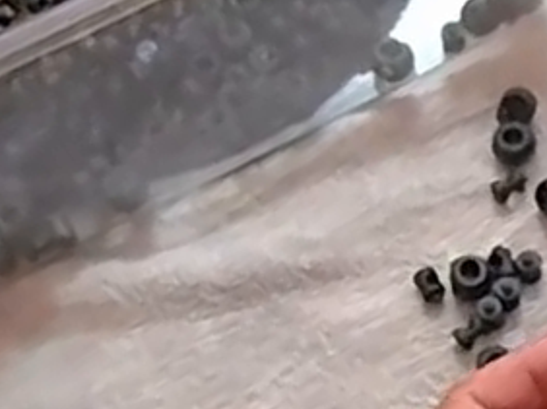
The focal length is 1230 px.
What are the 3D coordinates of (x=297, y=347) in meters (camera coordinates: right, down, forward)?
(0.008, 0.049, 0.423)

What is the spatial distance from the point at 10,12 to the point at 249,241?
0.472 ft

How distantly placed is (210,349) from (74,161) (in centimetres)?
8.4

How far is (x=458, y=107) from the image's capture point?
0.451 m

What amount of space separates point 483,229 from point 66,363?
0.153m

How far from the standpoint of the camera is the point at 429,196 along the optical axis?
1.444ft

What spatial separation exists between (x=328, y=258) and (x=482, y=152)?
69mm

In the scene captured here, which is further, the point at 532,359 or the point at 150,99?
the point at 150,99

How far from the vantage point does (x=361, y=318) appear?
423mm

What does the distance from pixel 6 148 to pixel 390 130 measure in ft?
0.454

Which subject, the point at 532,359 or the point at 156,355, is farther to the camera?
the point at 156,355

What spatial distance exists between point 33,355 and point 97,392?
0.028 meters

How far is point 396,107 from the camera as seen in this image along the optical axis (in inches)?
17.76

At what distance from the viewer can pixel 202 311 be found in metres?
0.433

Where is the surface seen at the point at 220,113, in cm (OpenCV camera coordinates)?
(-1.9, -3.3, 45.6)

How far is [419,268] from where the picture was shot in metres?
0.426

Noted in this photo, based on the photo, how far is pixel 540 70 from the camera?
45.3 centimetres

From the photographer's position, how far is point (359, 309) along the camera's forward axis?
0.424m

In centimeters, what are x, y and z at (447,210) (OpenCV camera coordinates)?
(6.2, 0.2, 43.7)

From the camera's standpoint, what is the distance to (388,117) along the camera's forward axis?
450 mm
